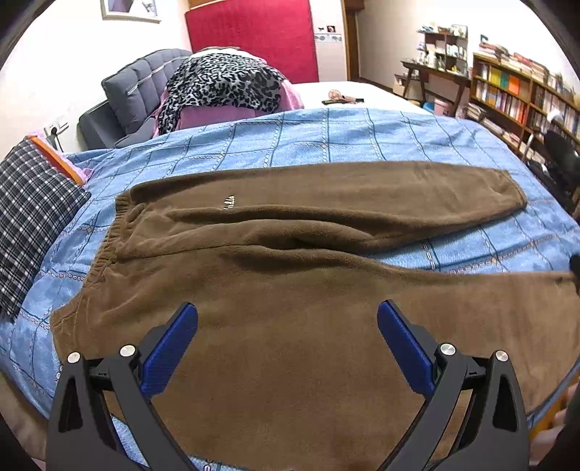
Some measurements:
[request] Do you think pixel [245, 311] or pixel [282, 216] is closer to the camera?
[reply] Pixel [245, 311].
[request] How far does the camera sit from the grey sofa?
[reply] About 36.5 inches.
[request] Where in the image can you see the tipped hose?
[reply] Not in view.
